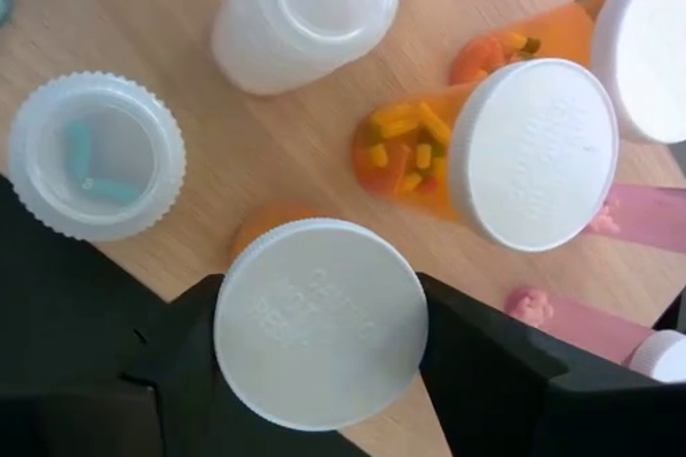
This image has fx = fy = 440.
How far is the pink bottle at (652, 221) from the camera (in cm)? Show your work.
Physical size: about 2.2 cm
Edge pixels: (651, 245), (654, 186)
Apparent size = sqrt((654 - 651)^2 + (245 - 186)^2) = 59 px
Distance from the camera = focal length * physical size / apparent size = 440 * 2.2 / 59 = 16.4 cm
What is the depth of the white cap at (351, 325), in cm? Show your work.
Physical size: about 4.5 cm
Edge pixels: (215, 325), (427, 325)
Apparent size = 427 - 215 = 212 px
Distance from the camera = focal length * physical size / apparent size = 440 * 4.5 / 212 = 9.3 cm
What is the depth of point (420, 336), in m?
0.093
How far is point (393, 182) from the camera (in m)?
0.144
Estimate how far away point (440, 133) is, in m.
0.111
